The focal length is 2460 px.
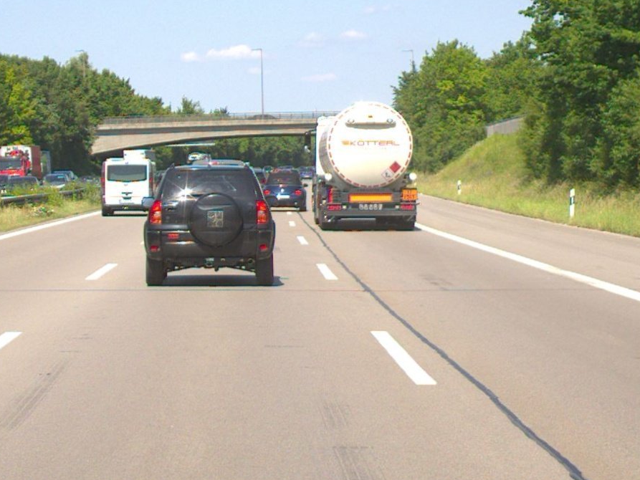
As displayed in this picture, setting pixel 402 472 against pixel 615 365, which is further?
pixel 615 365

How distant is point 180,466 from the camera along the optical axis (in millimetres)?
12881

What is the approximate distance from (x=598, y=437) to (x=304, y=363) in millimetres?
5394

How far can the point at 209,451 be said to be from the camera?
13.7 metres

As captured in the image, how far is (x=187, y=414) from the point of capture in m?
15.7

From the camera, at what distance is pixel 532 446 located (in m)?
14.0

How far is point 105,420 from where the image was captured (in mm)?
15274

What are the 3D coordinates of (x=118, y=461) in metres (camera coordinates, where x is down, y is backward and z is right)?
(1.19, -13.26, -1.09)

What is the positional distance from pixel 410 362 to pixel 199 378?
7.63ft

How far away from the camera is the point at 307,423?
50.0 feet

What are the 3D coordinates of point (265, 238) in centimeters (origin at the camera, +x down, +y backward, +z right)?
(-1, -3178, -71)

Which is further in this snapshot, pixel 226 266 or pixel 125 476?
pixel 226 266

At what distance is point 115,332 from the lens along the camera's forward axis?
23468 mm

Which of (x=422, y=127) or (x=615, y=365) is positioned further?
(x=422, y=127)

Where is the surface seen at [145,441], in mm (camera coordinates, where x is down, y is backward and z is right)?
(1148, -14060, -997)

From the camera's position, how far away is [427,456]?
1344 cm

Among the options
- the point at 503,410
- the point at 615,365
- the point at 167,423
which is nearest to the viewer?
the point at 167,423

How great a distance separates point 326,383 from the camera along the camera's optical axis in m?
18.0

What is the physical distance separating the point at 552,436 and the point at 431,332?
9394 mm

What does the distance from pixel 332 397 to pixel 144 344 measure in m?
5.30

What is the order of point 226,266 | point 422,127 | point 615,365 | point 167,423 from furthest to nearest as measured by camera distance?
point 422,127 → point 226,266 → point 615,365 → point 167,423

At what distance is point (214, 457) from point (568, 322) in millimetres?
12285

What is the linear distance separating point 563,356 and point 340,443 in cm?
716
